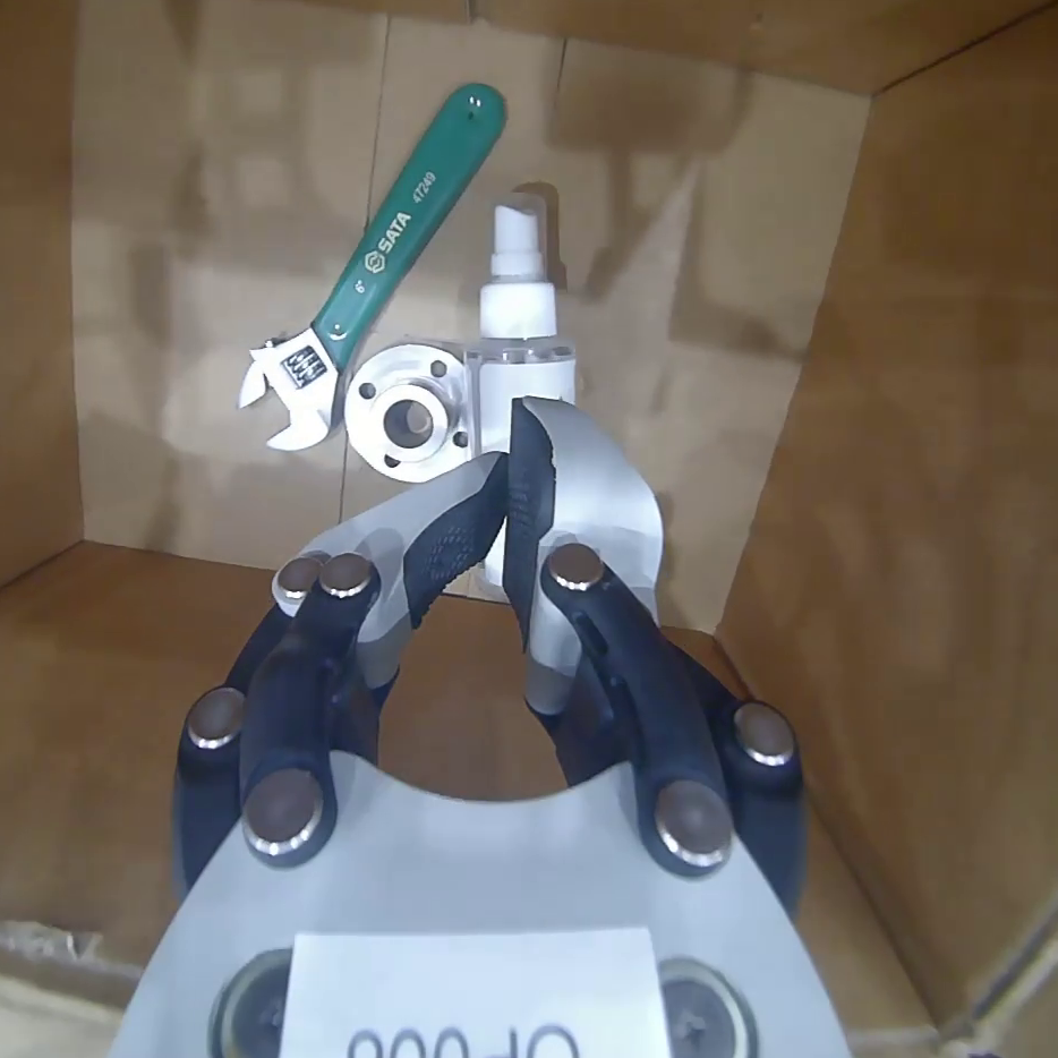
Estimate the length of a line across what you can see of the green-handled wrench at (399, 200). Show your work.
True size ≈ 13.6 cm
Endpoints: (285, 407), (463, 86)
Apparent size = √((463 - 285)² + (407 - 86)²) = 367 px
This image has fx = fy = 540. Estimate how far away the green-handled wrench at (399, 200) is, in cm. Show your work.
Depth = focal length · true size / apparent size = 540 · 13.6 / 367 = 20.0 cm
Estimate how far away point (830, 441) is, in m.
0.189
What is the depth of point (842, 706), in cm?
16.2
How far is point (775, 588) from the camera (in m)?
0.209
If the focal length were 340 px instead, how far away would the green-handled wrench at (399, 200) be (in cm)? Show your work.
Depth = focal length · true size / apparent size = 340 · 13.6 / 367 = 12.6 cm
